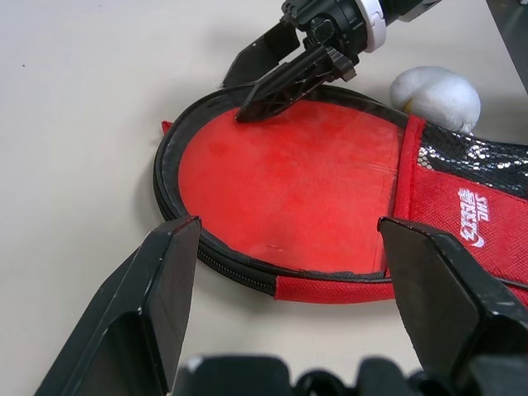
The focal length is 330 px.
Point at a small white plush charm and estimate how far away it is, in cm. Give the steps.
Pixel: (431, 92)
Endpoints: (396, 78), (479, 112)
Size in pixels = √((479 - 396)² + (112 - 78)²) = 90 px
Physical size ≈ 6.6 cm
Distance = focal length · physical size / size in pixels = 330 · 6.6 / 90 = 24.2 cm
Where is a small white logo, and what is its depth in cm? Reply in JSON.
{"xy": [473, 205], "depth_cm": 19.8}
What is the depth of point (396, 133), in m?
0.232
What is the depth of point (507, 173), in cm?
21.5
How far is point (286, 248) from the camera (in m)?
0.174
